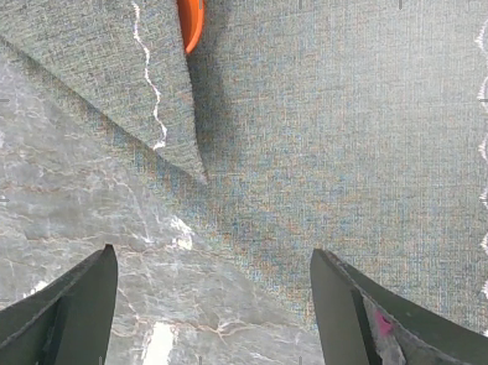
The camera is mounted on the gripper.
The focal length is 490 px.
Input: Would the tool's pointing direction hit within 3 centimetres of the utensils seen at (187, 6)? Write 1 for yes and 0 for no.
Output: 1
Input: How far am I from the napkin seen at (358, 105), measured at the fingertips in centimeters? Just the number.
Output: 11.2
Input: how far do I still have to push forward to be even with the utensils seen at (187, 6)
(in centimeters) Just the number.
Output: 12.3
